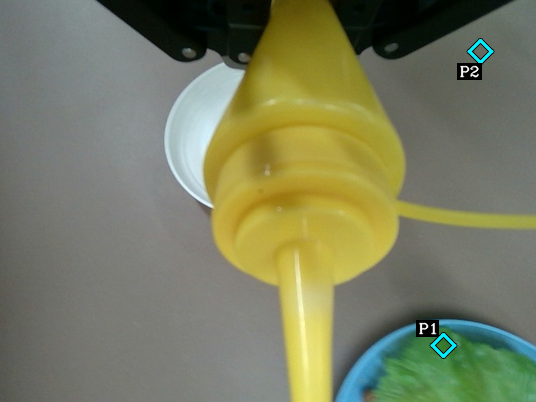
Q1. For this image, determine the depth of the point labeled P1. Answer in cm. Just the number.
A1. 25.5

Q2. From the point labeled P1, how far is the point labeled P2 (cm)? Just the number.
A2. 33.6

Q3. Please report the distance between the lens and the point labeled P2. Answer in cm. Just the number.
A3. 37.9

